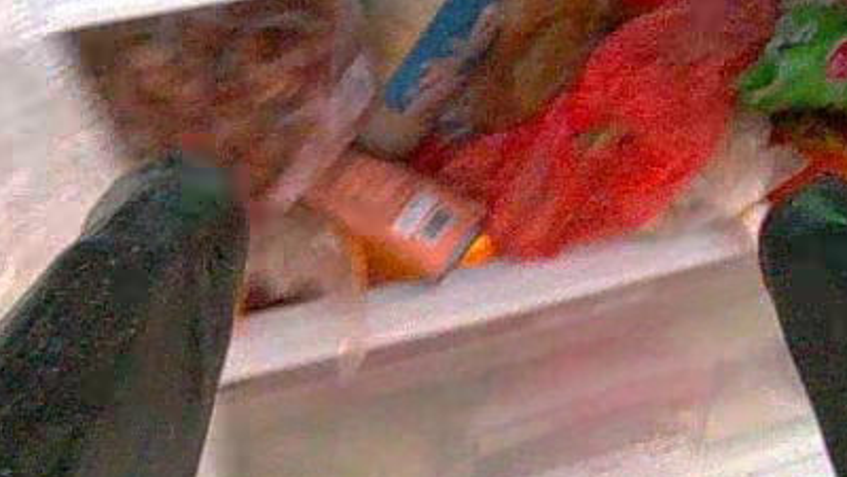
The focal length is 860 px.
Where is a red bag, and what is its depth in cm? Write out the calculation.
Position in the image: (606, 155)
Edges: (490, 214), (763, 44)
Size in the image = sqrt((763 - 490)^2 + (214 - 44)^2) = 322 px
Physical size ≈ 16.5 cm
Distance = focal length * physical size / size in the image = 860 * 16.5 / 322 = 44.1 cm
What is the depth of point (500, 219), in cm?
45.0
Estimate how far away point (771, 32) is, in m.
0.438
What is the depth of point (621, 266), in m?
0.448
